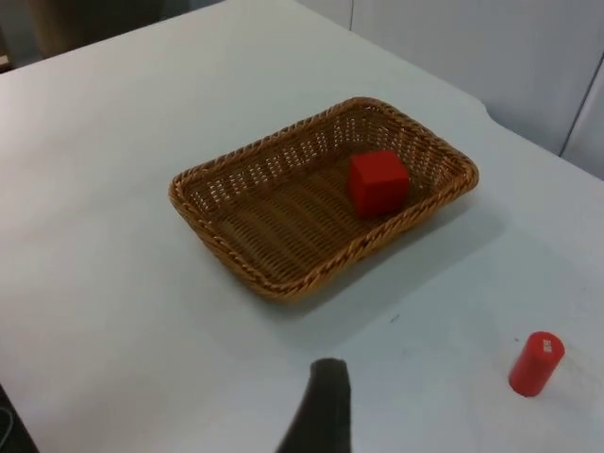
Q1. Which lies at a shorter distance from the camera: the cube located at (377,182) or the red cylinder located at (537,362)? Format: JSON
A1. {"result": "red cylinder"}

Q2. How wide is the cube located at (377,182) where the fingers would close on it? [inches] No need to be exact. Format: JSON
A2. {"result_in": 3}

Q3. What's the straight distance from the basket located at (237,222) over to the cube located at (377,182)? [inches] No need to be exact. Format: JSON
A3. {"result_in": 6}

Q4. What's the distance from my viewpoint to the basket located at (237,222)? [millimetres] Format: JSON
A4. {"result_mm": 630}

